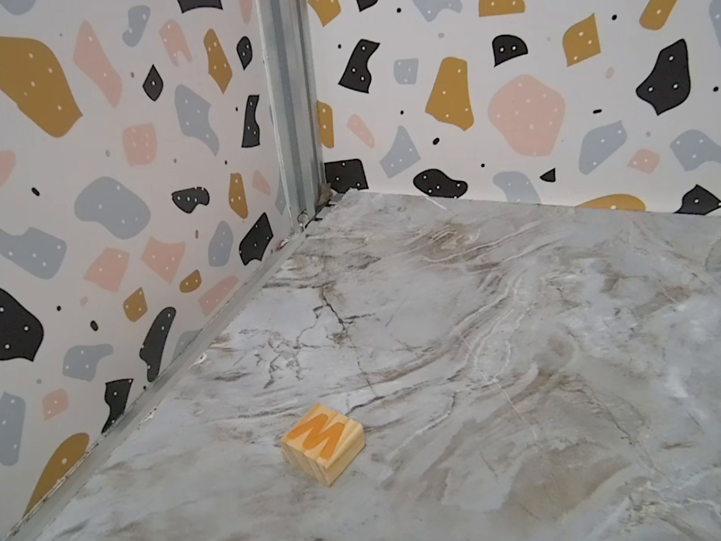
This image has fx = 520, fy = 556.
depth order the surface at <369, 514> vs the surface at <84, 366> - farther = the surface at <84, 366>
farther from viewpoint the surface at <297, 412> vs the surface at <584, 313> = the surface at <584, 313>
extra camera distance the surface at <173, 98> compared to the surface at <9, 285> = 108 mm
the surface at <458, 462> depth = 249 mm
spatial distance the surface at <584, 313> to the surface at <84, 366> = 320 mm
Distance (the surface at <369, 514>, the surface at <458, 462>) = 50 mm
